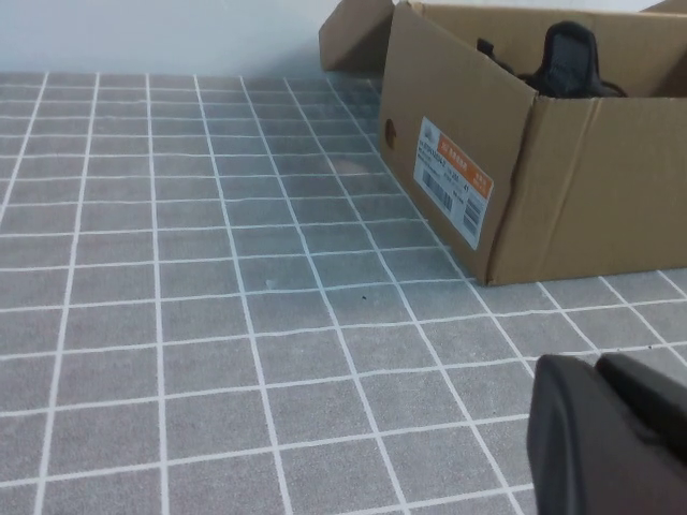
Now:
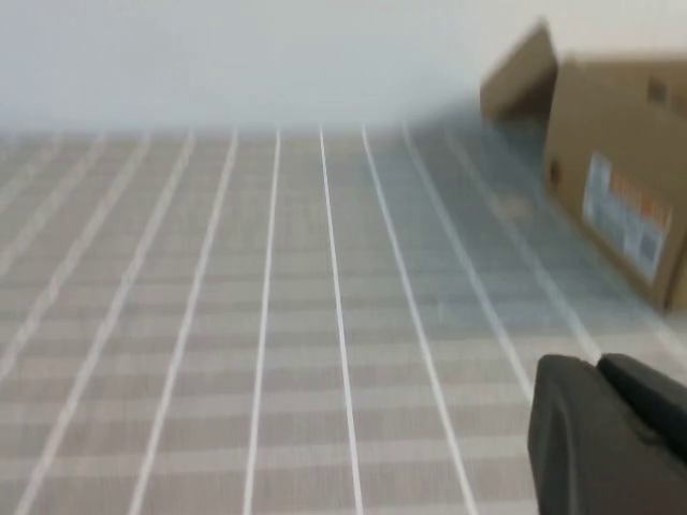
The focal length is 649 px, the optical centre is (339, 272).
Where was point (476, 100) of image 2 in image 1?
[315, 47]
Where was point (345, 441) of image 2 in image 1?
[154, 454]
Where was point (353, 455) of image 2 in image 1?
[163, 470]
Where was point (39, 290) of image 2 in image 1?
out of view
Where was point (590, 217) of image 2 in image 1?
[421, 182]
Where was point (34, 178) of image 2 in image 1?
out of view
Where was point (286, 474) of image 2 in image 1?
[82, 501]
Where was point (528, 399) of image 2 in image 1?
[354, 388]
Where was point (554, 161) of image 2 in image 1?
[388, 122]
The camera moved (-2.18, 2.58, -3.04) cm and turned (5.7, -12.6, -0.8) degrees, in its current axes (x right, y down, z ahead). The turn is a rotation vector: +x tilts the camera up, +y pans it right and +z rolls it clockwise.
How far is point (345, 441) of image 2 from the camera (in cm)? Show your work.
Match in image 1: (154, 454)
Lens distortion: small
With the camera's turn undone = (154, 454) rotated by (-5.7, 12.6, 0.8) degrees = (295, 516)
Disparity in y = 516 - 441 = 75 px
Pixels from centre = 516 - 272 = 244 px
Depth = (focal length * move down - pixels from centre * move ahead) / disparity = (649 * 2.58 - 244 * (-3.04)) / 75 = (1674.42 - (-741.76)) / 75 = 2416.18 / 75 = 32.2 cm
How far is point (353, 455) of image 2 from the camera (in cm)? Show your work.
Match in image 1: (163, 470)
Lens distortion: small
With the camera's turn undone = (163, 470) rotated by (-5.7, 12.6, 0.8) degrees = (303, 533)
Disparity in y = 533 - 455 = 78 px
Pixels from centre = 533 - 272 = 261 px
Depth = (focal length * move down - pixels from centre * move ahead) / disparity = (649 * 2.58 - 261 * (-3.04)) / 78 = (1674.42 - (-793.44)) / 78 = 2467.86 / 78 = 31.6 cm
